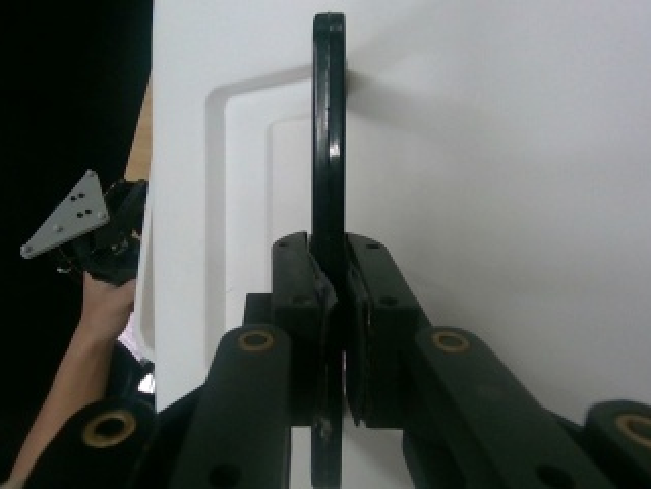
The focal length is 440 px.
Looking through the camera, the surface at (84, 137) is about 109.8 centimetres away.
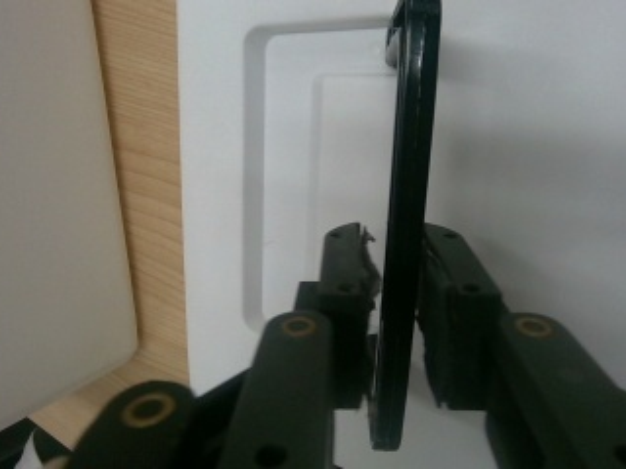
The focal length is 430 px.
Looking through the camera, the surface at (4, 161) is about 18.6 centimetres away.
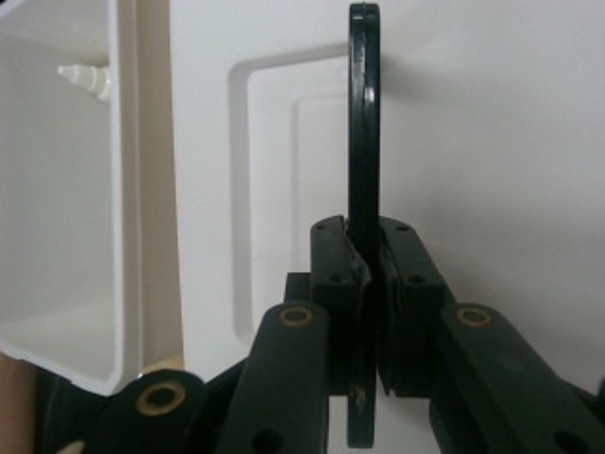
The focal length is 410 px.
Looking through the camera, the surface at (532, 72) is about 18.6 centimetres away.
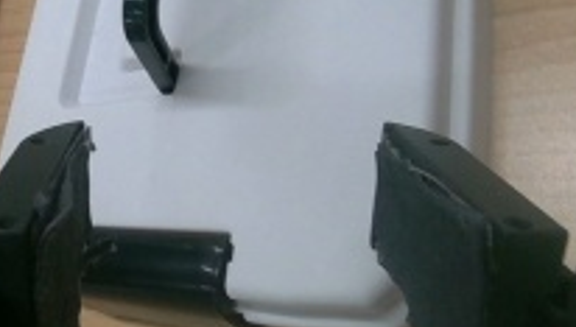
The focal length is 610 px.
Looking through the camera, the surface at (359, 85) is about 16.4 centimetres away.
